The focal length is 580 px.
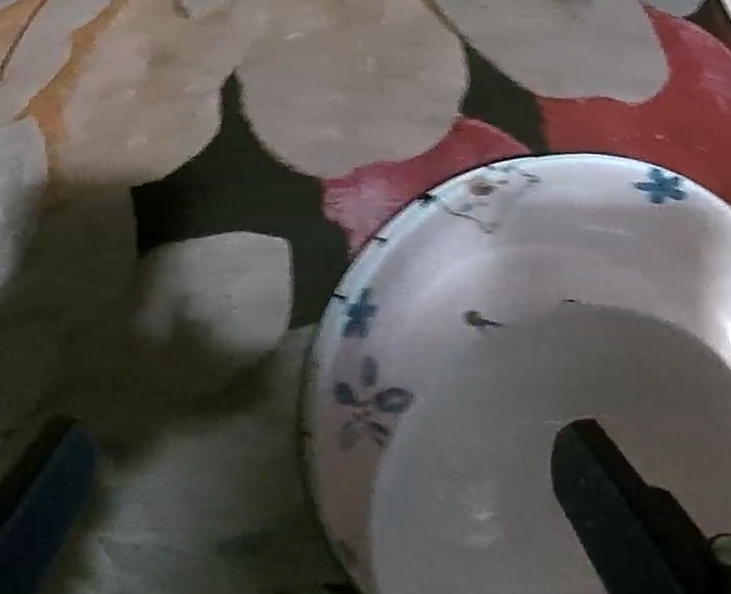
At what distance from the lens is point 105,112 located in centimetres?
25.8

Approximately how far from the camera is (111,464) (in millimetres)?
230

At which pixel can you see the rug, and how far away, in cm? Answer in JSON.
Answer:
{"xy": [343, 70], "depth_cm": 25.7}

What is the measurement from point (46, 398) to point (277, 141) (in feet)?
0.53

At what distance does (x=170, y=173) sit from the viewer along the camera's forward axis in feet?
0.82

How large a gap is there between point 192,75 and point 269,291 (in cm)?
11.6

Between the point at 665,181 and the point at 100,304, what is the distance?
0.24 metres

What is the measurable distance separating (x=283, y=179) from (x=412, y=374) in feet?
0.34

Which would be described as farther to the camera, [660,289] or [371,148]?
[371,148]

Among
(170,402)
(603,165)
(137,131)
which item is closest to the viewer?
(603,165)

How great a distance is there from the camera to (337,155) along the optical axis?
25.0cm

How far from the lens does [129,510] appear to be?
22.6 cm

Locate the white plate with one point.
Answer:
(512,578)

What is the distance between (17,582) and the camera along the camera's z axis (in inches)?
2.79

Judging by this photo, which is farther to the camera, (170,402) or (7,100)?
(7,100)

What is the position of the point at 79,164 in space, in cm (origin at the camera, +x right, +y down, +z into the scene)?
(-14.0, -6.5, 25.4)

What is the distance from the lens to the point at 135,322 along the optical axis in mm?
240

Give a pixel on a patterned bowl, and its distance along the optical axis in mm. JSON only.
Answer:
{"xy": [653, 248], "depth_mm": 199}

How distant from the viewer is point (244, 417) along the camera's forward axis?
23.1 centimetres

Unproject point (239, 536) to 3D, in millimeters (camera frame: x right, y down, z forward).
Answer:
(-51, 100, 223)
